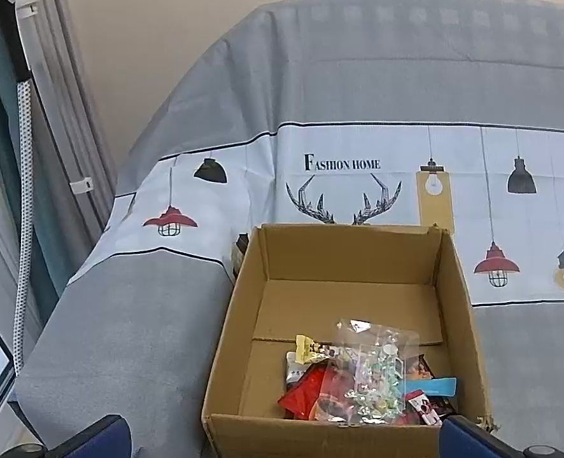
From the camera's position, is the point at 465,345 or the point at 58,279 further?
the point at 58,279

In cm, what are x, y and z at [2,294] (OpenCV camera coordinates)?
(-69.5, 13.7, 103.3)

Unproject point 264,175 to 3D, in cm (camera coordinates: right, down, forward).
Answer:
(-3.0, -9.2, 80.8)

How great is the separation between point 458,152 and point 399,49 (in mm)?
212

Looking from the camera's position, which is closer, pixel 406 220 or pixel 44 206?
pixel 406 220

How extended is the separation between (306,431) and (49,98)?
2.619 ft

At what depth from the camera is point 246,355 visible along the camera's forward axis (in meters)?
0.602

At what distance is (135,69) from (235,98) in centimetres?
37.5

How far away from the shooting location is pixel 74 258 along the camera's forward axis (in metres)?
1.039

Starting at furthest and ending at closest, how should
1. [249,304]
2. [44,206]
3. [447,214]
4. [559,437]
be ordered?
[44,206] > [447,214] > [249,304] > [559,437]

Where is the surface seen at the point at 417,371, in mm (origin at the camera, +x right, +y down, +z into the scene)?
(163, 168, 539)

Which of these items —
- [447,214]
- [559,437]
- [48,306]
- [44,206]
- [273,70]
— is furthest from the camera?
[48,306]

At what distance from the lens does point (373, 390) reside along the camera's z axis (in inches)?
20.17

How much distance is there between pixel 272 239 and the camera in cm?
69.4

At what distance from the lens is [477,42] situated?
0.773m

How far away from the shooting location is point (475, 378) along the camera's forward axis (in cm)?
43.7

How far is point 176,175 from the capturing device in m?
0.789

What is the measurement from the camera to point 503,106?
2.515 ft

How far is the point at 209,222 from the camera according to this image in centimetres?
69.1

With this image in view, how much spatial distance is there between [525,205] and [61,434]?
761 millimetres

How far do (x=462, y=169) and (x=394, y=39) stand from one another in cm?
26.4

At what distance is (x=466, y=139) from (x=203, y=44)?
0.605 meters
